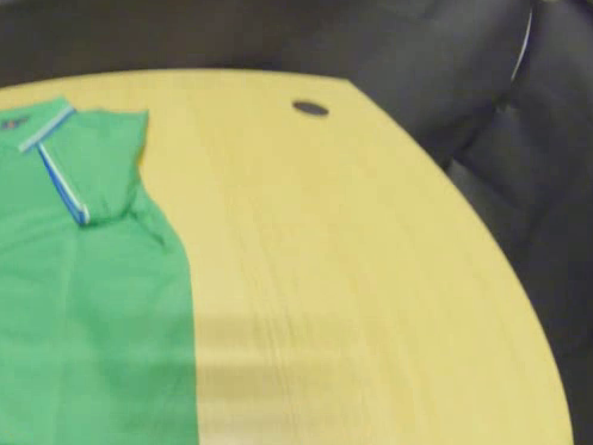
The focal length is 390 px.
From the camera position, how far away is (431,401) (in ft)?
0.76

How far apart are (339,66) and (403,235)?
1.451 feet

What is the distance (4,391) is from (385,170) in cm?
44.0

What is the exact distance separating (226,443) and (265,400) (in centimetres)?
3.8

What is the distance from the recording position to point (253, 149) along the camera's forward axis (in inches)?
16.35

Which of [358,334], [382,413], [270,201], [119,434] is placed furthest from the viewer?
[270,201]

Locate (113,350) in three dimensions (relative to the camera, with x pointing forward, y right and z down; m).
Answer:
(0.194, -0.105, 0.085)

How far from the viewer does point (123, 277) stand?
9.32 inches

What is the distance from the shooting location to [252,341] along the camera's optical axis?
9.04 inches

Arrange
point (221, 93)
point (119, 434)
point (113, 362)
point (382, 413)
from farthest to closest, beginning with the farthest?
point (221, 93)
point (382, 413)
point (113, 362)
point (119, 434)

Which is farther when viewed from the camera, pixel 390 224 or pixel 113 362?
pixel 390 224

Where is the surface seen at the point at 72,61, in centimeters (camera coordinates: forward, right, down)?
(48.3, -30.9, -31.1)

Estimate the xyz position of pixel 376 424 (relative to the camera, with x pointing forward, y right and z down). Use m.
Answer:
(0.210, 0.062, 0.135)

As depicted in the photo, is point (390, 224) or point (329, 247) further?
point (390, 224)

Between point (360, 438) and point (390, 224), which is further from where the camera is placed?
point (390, 224)

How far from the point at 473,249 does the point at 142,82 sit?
50.1cm

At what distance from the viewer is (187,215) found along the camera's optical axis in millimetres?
306

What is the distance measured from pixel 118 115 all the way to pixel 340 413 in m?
0.43

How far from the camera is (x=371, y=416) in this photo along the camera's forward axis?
0.21 meters

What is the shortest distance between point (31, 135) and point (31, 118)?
2.04 inches

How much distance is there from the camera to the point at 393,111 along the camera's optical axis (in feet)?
2.44

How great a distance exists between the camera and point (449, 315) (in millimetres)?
296

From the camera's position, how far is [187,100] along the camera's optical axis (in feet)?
1.60
